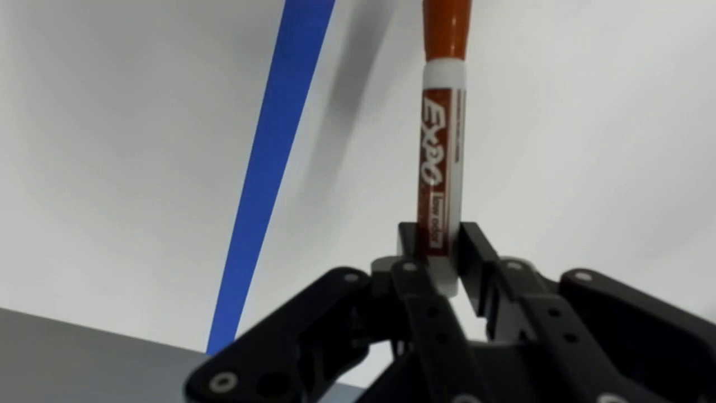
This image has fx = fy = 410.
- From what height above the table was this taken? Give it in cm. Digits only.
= 23.1
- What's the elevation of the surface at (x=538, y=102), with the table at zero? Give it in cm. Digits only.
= 0.0
